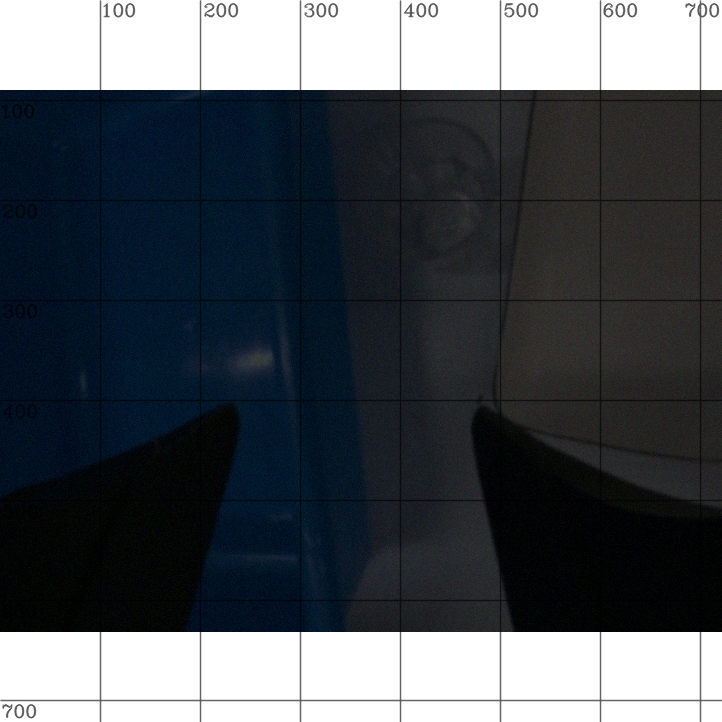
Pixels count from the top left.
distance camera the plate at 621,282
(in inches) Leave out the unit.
11.7

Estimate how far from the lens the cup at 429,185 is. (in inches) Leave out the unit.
13.3

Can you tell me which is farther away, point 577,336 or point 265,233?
point 577,336

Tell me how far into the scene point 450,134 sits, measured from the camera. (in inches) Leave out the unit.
10.7

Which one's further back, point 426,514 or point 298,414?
point 426,514

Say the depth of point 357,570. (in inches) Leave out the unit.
11.8

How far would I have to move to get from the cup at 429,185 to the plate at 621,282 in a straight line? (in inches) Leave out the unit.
6.1

